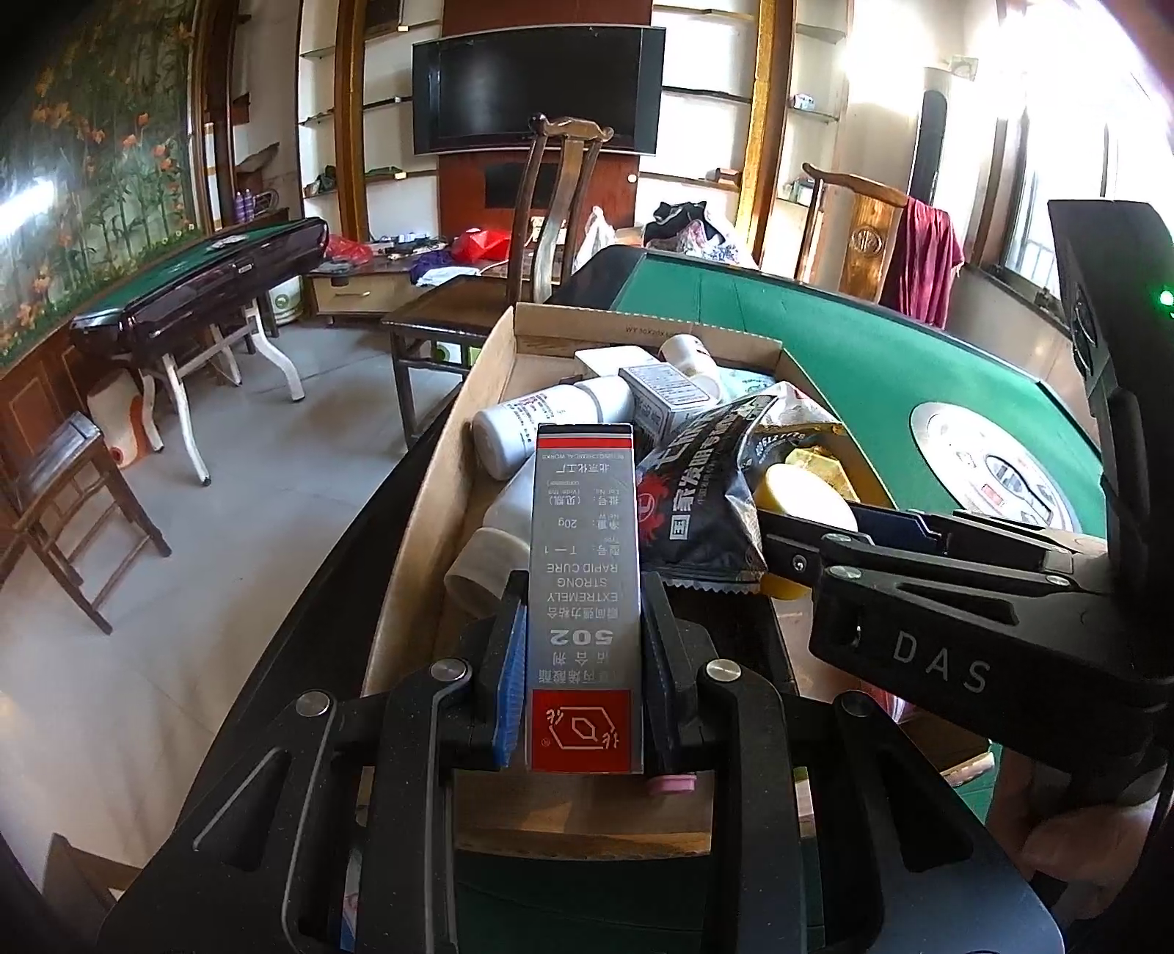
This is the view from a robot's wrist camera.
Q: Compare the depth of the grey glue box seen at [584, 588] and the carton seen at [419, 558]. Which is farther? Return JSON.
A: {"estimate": "carton"}
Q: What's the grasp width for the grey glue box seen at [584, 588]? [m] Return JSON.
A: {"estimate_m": 0.026}
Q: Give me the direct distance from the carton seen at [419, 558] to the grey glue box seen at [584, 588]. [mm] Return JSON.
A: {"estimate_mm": 71}
